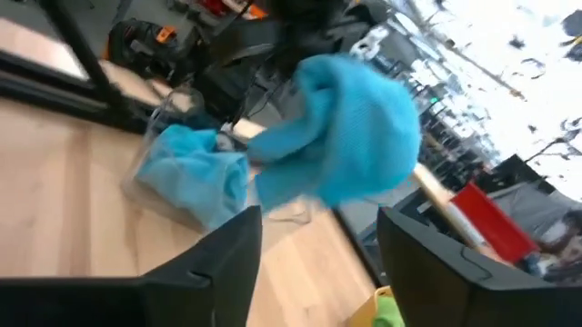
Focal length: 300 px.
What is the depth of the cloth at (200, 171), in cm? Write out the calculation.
Actual size ≈ 9.1 cm
Edge pixels: (174, 206), (215, 152)
Size in the image = √((215 − 174)² + (206 − 152)²) = 68 px
Distance from the camera = focal length × actual size / size in the image = 300 × 9.1 / 68 = 40.1 cm
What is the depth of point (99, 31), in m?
2.04
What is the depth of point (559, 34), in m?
3.29
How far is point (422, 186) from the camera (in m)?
1.92
